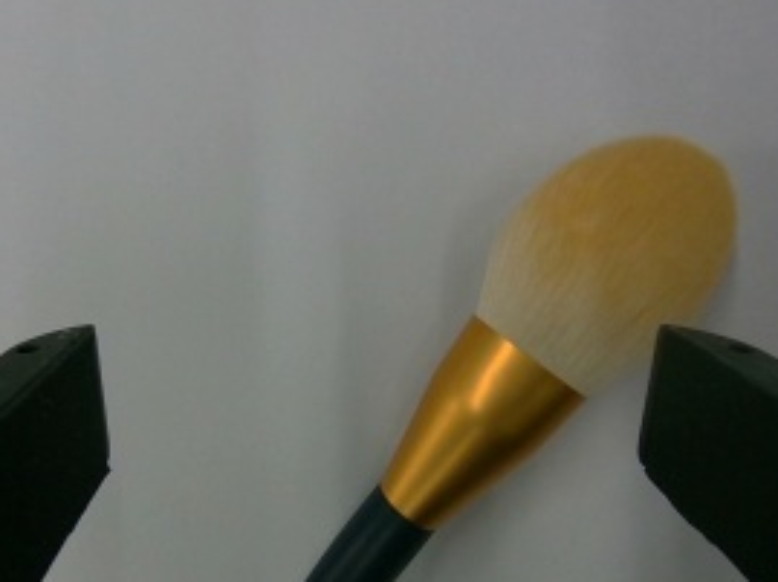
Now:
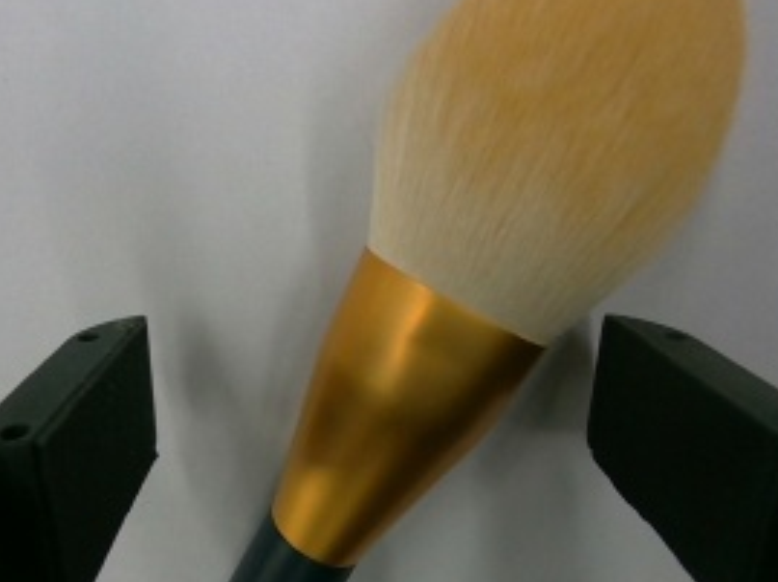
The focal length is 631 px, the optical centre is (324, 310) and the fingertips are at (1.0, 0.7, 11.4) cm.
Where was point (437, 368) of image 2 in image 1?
[510, 395]
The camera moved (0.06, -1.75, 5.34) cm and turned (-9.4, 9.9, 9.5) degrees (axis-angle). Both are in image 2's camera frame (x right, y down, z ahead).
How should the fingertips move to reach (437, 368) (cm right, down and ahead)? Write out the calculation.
Same point in image 1: (510, 395)
Lens distortion: small
Corrected for the turn = (510, 395) rotated by (9.4, -9.9, -9.5) degrees = (398, 268)
Parallax in y = 268 − 368 = -100 px
Pixels from centre = 268 − 310 = -42 px
Depth = (focal length × move down − pixels from centre × move ahead) / parallax = (631 × (-1.75) − (-42) × 5.34) / (-100) = (-1104.25 − (-224.28)) / (-100) = -879.97 / (-100) = 8.8 cm
Right of the camera = (x − centre x) × depth / focal length = (437 − 324) × 8.8 / 631 = 1.6 cm
Down from the camera = (y − centre y) × depth / focal length = (368 − 310) × 8.8 / 631 = 0.8 cm
From the fingertips = (right, down, depth) − fingertips = (1.6, 0.8, 8.8) − (1.0, 0.7, 11.4) = (0.6, 0.1, -2.6) cm
If I closed now, would that point be between the fingertips? yes
